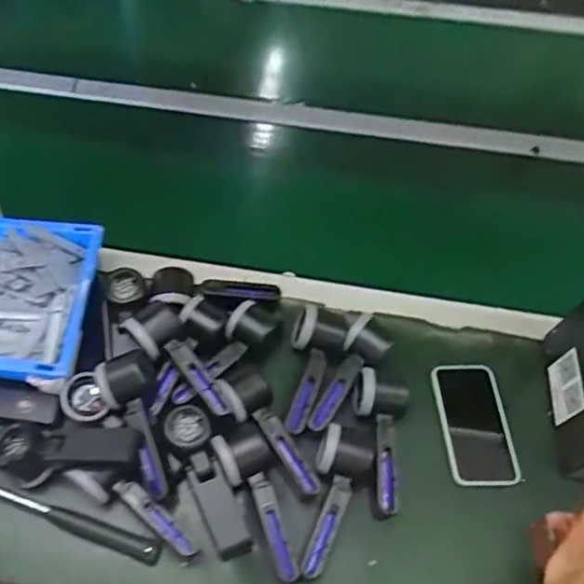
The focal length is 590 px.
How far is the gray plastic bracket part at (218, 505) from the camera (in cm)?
64.8
